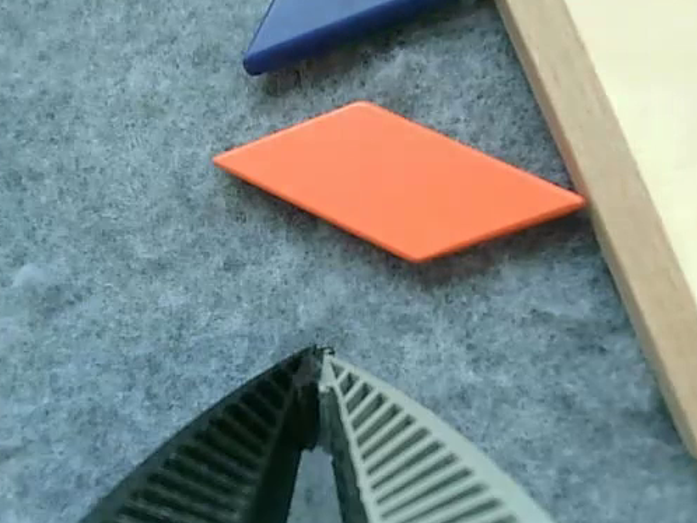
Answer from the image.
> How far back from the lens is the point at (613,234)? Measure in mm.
About 118 mm
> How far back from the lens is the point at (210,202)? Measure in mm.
About 139 mm
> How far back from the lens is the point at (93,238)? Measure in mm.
About 142 mm
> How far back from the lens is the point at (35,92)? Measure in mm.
About 147 mm
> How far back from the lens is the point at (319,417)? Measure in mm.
About 115 mm
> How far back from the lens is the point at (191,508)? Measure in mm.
About 85 mm
